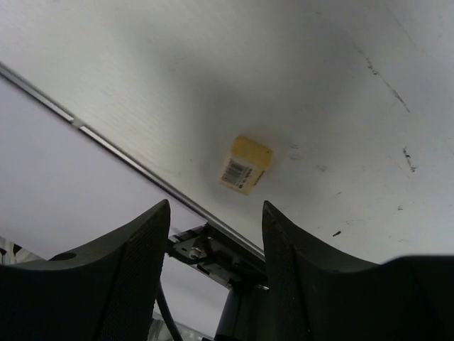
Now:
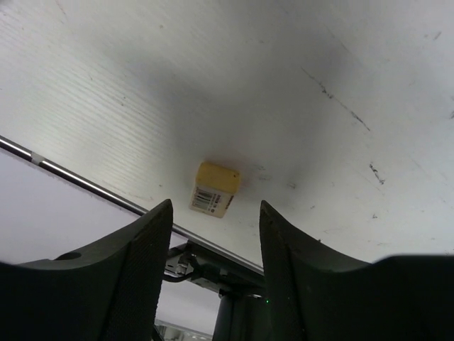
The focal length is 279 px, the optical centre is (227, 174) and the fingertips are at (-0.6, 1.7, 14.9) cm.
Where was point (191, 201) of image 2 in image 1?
[222, 174]
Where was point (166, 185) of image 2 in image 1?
[196, 160]
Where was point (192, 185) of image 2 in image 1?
[224, 158]
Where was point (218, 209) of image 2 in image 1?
[247, 185]
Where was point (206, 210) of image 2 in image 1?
[234, 185]
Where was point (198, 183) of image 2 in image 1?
[232, 155]
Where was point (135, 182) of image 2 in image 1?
[166, 156]
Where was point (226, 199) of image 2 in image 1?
[257, 174]
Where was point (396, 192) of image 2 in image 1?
[427, 182]
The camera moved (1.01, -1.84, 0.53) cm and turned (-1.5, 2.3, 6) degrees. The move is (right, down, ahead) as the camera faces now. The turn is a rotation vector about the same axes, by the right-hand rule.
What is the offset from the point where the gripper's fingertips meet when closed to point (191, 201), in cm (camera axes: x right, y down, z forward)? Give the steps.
Same point in image 1: (222, 174)
Lens distortion: small
With the camera's turn undone = (222, 174) rotated by (1.5, -2.3, -6) degrees = (210, 168)
Disparity in y = 168 - 201 = -33 px
Pixels from centre = 168 - 174 = -6 px
Depth = (focal length * move down - pixels from centre * move ahead) / disparity = (279 * (-1.84) - (-6) * 0.53) / (-33) = (-513.36 - (-3.18)) / (-33) = -510.18 / (-33) = 15.5 cm
Right of the camera = (x - centre x) * depth / focal length = (191 - 227) * 15.5 / 279 = -2.0 cm
Down from the camera = (y - centre y) * depth / focal length = (201 - 174) * 15.5 / 279 = 1.5 cm
Offset = (right, down, depth) - fingertips = (-2.0, 1.5, 15.5) - (-0.6, 1.7, 14.9) = (-1.4, -0.2, 0.6) cm
Between the fingers? yes
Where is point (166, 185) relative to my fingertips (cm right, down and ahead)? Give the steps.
Same point in image 1: (196, 160)
Lens distortion: small
With the camera's turn undone = (196, 160) rotated by (1.5, -2.3, -6) degrees = (183, 157)
Disparity in y = 157 - 185 = -28 px
Pixels from centre = 157 - 174 = -17 px
Depth = (focal length * move down - pixels from centre * move ahead) / disparity = (279 * (-1.84) - (-17) * 0.53) / (-28) = (-513.36 - (-9.01)) / (-28) = -504.35 / (-28) = 18.0 cm
Right of the camera = (x - centre x) * depth / focal length = (166 - 227) * 18.0 / 279 = -3.9 cm
Down from the camera = (y - centre y) * depth / focal length = (185 - 174) * 18.0 / 279 = 0.7 cm
Offset = (right, down, depth) - fingertips = (-3.9, 0.7, 18.0) - (-0.6, 1.7, 14.9) = (-3.3, -1.0, 3.1) cm
Between the fingers? no
